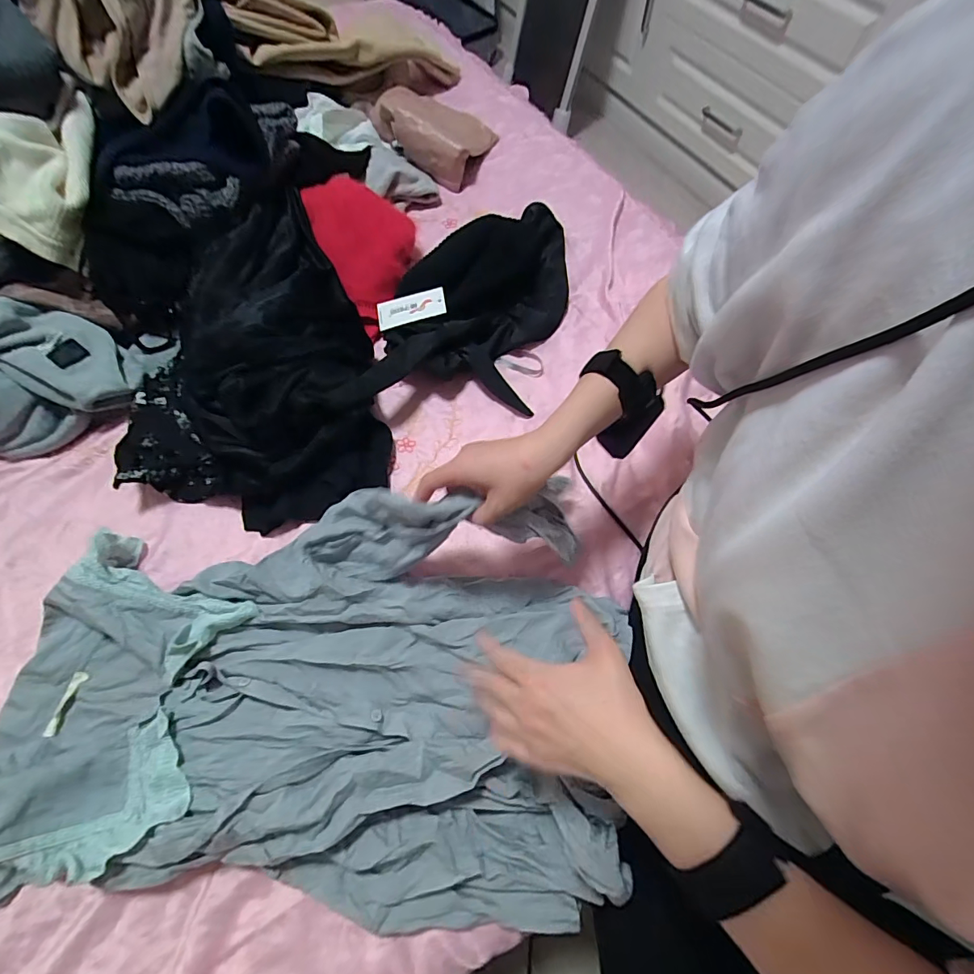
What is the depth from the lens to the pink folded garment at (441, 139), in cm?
83.3
